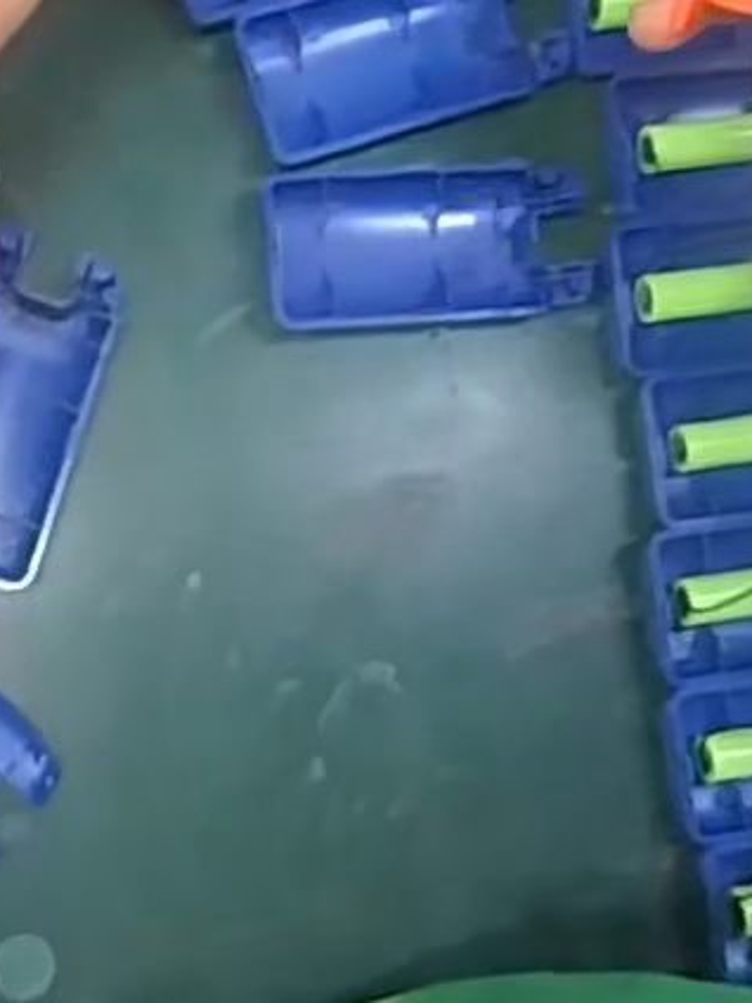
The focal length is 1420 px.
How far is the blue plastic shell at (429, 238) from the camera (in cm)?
41.9
